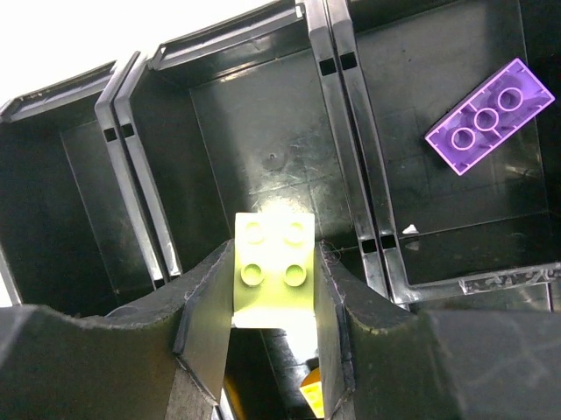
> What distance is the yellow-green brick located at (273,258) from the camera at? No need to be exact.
In this image, the depth of the yellow-green brick located at (273,258) is roughly 14 cm.
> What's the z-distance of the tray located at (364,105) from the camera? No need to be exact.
The tray located at (364,105) lies at roughly 16 cm from the camera.
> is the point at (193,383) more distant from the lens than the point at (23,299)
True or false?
false
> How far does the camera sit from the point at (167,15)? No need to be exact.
The distance from the camera to the point at (167,15) is 24 cm.
